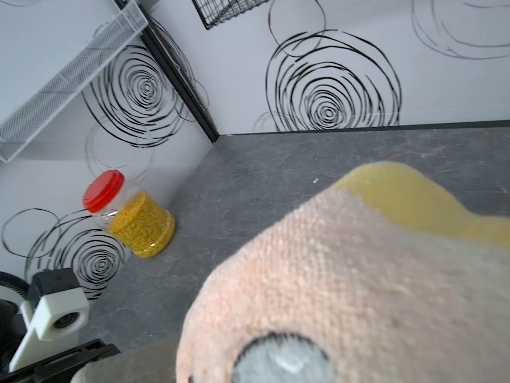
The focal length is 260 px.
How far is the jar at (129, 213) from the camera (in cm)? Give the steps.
Actual size ≈ 12.2 cm
Opposite edges: (112, 234), (147, 193)
Apparent size = √((147 - 112)² + (234 - 193)²) = 54 px
Distance = focal length × actual size / apparent size = 260 × 12.2 / 54 = 58.7 cm
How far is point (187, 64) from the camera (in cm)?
77.2
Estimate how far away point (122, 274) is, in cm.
70.5
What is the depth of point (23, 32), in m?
0.562
